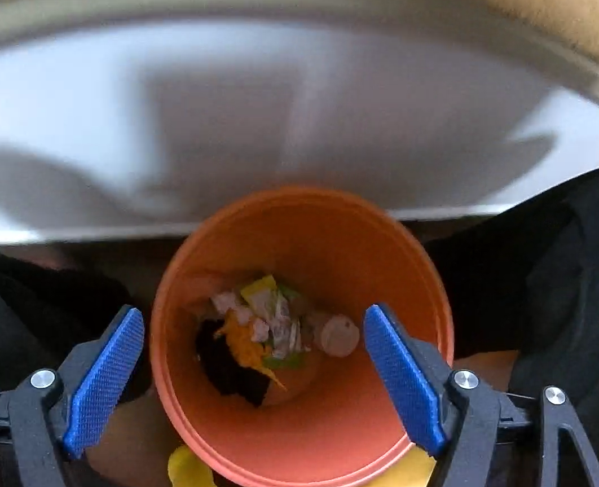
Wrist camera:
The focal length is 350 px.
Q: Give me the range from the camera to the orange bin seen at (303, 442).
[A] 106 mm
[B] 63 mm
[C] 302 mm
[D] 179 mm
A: [C]
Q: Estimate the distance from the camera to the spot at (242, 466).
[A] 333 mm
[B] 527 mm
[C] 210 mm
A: [C]
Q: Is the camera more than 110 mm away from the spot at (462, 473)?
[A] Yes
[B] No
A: [B]
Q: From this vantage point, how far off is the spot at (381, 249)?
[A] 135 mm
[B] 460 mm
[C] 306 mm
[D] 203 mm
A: [C]
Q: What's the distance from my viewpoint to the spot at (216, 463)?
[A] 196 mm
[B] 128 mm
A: [A]
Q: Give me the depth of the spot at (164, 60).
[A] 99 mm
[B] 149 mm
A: [B]
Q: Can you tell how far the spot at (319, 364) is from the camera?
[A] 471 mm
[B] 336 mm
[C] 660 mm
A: [A]
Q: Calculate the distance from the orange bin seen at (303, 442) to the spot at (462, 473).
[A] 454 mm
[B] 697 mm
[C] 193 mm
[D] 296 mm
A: [D]
